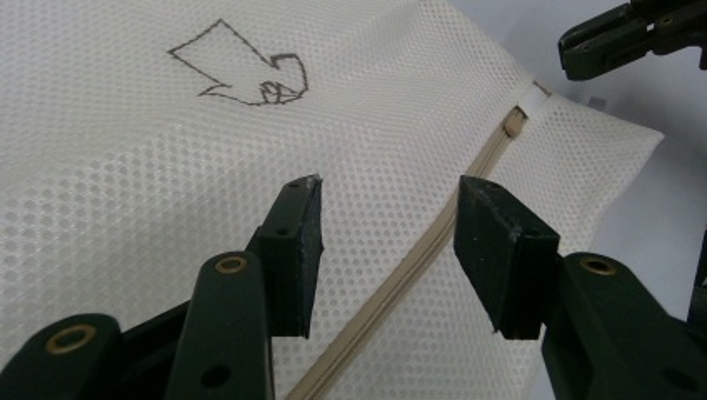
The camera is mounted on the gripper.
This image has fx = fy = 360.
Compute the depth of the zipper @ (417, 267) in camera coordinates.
Looks like 17.4 centimetres.
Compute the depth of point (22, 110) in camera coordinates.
Looks like 14.8 centimetres.
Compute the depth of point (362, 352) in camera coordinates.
Looks like 15.2 centimetres.
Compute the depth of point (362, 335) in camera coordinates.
Looks like 15.5 centimetres.
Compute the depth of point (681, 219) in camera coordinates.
Looks like 25.0 centimetres.
